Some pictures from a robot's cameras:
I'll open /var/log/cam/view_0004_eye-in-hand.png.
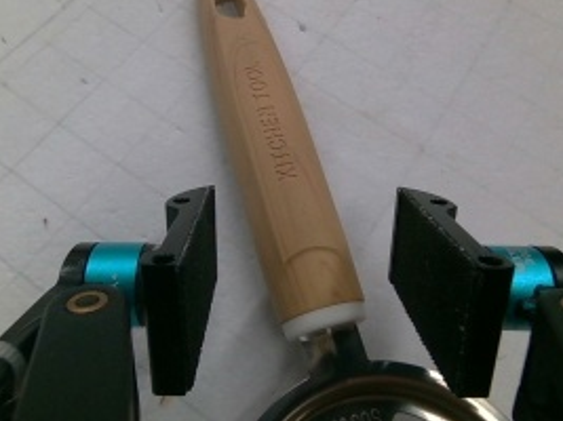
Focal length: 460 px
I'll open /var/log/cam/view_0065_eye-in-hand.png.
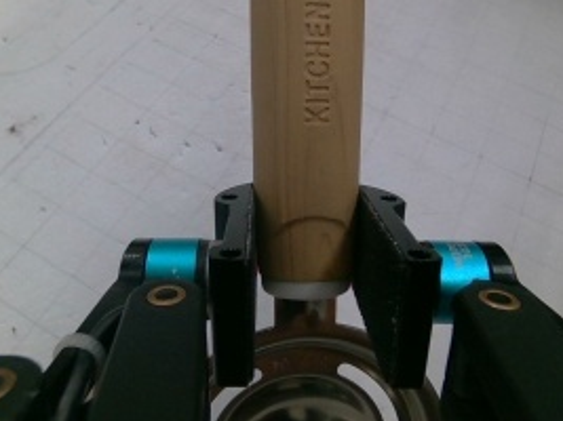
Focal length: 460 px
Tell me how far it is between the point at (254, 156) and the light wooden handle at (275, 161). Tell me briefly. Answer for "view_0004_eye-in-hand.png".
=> Looks like 0.9 cm.
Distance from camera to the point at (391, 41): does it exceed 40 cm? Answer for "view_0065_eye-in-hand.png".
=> No.
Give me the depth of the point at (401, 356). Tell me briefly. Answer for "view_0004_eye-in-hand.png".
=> I'd estimate 12.0 cm.
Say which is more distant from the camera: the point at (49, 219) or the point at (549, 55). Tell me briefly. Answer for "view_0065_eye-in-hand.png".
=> The more distant is the point at (549, 55).
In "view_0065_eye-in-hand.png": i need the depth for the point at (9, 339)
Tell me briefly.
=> The point at (9, 339) sits about 14.9 cm away.
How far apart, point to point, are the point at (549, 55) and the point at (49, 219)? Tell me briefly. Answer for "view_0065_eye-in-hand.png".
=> Straight line: 26.9 cm.
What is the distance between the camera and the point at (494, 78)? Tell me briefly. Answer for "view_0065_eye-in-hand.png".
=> 24.3 cm or so.
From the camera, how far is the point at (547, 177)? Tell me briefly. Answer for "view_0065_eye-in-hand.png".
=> About 21.4 cm from the camera.
